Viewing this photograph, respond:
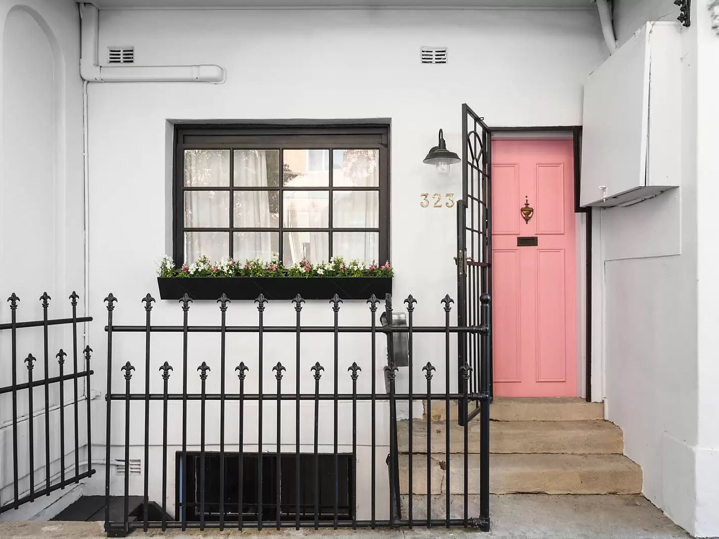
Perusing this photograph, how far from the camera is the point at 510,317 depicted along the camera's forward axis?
3.84 metres

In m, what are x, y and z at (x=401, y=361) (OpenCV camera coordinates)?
(0.30, 0.66, 3.29)

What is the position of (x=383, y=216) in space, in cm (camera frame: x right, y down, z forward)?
(21, -45, 395)

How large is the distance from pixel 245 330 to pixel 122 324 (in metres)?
1.94

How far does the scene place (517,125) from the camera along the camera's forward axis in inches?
147

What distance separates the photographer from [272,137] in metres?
4.01

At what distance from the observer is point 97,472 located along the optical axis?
3.84 metres

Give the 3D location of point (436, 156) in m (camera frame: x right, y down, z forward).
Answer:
(0.59, -0.86, 3.51)

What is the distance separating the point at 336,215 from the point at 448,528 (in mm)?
2493

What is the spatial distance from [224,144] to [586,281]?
3.26m

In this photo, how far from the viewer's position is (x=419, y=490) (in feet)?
9.50

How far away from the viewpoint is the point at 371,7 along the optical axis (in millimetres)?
3774

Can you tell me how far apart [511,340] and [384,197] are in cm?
161

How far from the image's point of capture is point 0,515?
9.53 feet

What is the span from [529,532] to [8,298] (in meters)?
3.49

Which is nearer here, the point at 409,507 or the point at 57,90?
the point at 409,507

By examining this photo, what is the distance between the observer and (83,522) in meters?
2.77

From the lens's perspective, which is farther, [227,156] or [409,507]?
[227,156]

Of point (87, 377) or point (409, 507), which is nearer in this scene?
point (409, 507)

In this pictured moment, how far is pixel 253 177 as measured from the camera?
4048 millimetres

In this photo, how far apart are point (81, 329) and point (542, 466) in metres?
3.63
